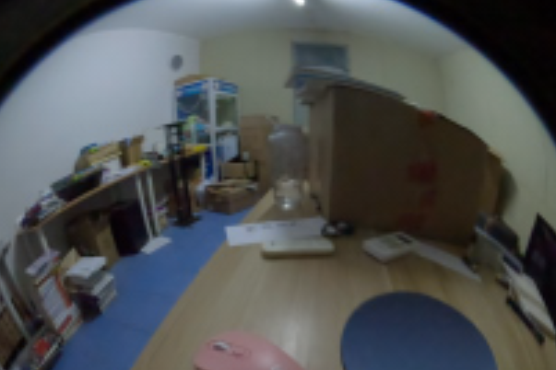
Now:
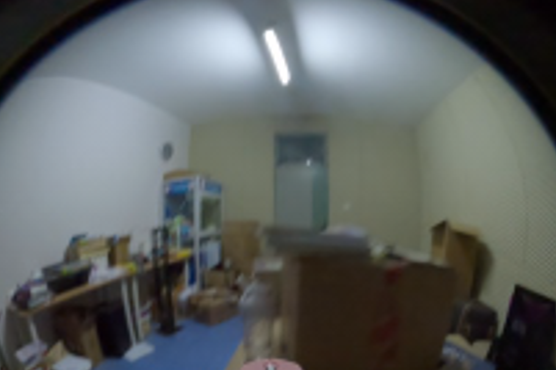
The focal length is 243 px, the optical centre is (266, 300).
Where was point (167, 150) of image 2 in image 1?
[176, 61]
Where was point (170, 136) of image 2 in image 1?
[178, 50]
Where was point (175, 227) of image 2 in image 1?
[190, 125]
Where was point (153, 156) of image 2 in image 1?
[162, 67]
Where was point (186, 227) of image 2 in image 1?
[201, 124]
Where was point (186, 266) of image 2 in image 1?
[203, 160]
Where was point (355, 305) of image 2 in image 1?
[392, 135]
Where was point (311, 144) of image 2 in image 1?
[331, 53]
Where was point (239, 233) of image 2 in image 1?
[257, 126]
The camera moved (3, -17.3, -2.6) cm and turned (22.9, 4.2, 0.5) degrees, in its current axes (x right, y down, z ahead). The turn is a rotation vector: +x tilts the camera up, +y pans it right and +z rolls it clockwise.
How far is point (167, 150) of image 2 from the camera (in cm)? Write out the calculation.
Same point in image 1: (176, 61)
Lens distortion: too large to triangulate
Estimated depth ≈ 308.9 cm
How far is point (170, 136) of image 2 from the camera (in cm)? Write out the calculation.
Same point in image 1: (178, 50)
Lens distortion: too large to triangulate
Estimated depth ≈ 314.6 cm
